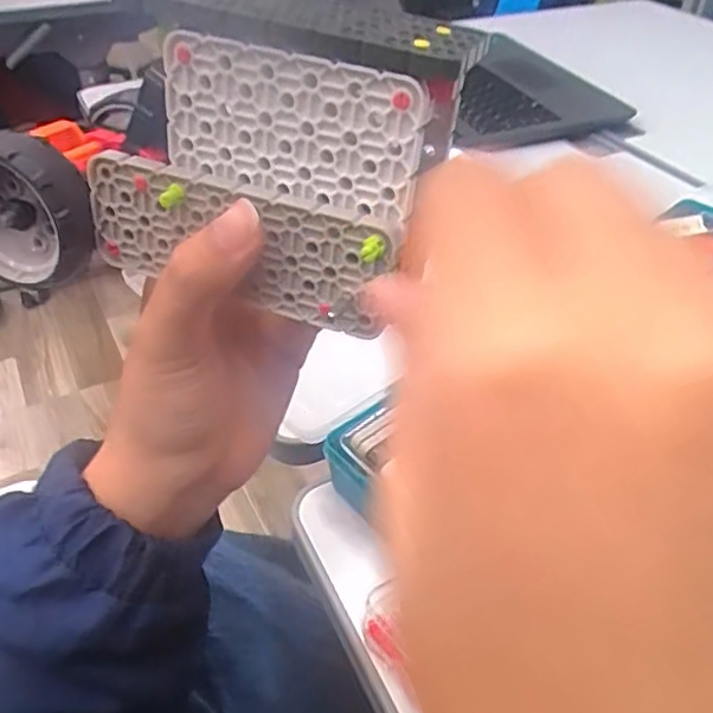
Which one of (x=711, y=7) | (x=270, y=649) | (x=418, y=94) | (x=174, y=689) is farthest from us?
(x=711, y=7)

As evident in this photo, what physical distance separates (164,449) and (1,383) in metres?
1.311

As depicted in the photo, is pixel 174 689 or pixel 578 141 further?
pixel 578 141

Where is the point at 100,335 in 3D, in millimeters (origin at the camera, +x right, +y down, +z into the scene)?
(-507, -41, 1347)

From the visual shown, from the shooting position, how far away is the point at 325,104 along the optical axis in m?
0.179

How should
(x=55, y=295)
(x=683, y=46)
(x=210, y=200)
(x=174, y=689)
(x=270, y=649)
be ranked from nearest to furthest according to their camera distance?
(x=210, y=200), (x=174, y=689), (x=270, y=649), (x=683, y=46), (x=55, y=295)

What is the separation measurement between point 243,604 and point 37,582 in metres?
0.195

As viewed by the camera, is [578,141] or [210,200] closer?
[210,200]

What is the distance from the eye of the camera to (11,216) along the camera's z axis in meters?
0.220

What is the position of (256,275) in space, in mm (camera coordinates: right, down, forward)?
(-30, -24, 203)

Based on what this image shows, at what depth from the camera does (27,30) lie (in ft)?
3.574

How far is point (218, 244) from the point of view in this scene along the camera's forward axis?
194 mm

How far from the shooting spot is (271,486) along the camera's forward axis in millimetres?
1133

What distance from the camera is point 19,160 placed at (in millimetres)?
200

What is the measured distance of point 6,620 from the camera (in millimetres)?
245

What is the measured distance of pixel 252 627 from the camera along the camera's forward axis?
16.33 inches

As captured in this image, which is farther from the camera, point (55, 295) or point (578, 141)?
point (55, 295)

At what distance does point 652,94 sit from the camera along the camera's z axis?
4.116ft

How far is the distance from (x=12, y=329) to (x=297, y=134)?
1.436 m

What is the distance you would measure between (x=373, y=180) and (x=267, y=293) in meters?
0.049

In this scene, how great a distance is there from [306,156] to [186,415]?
96 millimetres

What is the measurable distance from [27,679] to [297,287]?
177 mm

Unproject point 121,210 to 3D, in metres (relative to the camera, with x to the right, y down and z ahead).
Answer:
(-0.074, -0.046, 0.213)
